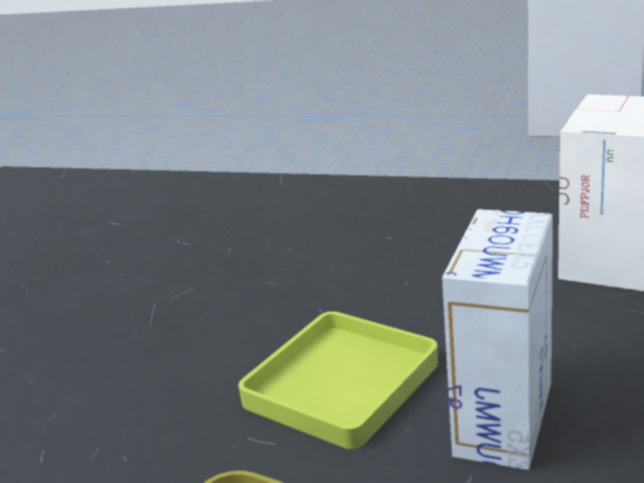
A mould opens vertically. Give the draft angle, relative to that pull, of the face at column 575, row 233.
approx. 0°
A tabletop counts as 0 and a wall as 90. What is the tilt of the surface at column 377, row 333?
approx. 89°
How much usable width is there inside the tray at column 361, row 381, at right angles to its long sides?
approx. 0.060 m
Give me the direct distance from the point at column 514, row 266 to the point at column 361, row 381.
approx. 0.109 m
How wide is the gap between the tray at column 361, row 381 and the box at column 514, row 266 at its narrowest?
approx. 0.021 m
